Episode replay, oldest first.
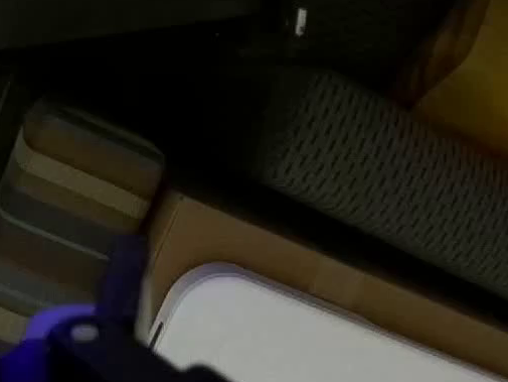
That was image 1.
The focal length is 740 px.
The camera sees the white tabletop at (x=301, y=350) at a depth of 65.7 cm.
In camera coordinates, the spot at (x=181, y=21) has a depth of 52.2 cm.
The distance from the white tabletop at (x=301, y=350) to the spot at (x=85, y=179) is 24.1 cm.
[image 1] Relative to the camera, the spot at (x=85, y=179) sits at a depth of 62.8 cm.
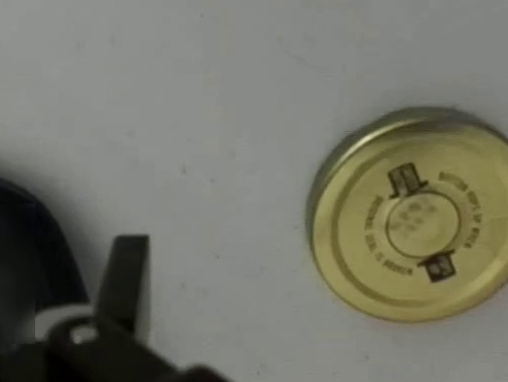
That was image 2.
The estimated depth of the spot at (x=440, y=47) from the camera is 20.8 cm.
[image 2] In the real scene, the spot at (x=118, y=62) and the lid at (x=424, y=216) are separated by 10.0 cm, point to point.
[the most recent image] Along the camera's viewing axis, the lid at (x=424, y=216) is 22.3 cm out.
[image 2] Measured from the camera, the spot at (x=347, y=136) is 21.7 cm away.
